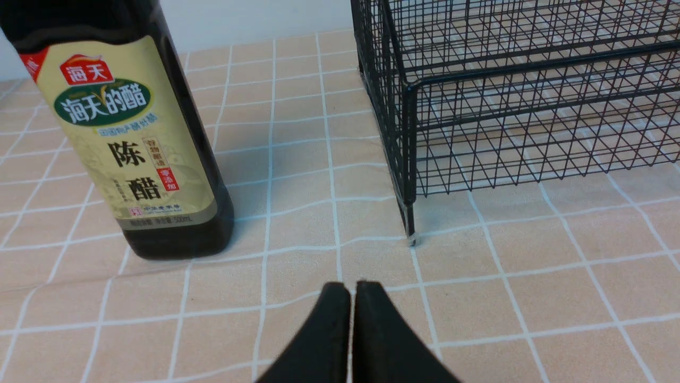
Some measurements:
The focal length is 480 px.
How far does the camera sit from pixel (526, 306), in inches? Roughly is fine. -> About 11 in from the camera.
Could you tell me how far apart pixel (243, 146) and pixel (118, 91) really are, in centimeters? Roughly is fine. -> Somewhere around 20 cm.
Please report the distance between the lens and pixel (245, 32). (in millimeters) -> It's about 583 mm away.
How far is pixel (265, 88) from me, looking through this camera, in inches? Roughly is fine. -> That's 20 in.
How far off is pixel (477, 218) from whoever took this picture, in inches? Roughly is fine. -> Estimated at 13 in.
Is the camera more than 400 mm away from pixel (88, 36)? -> No
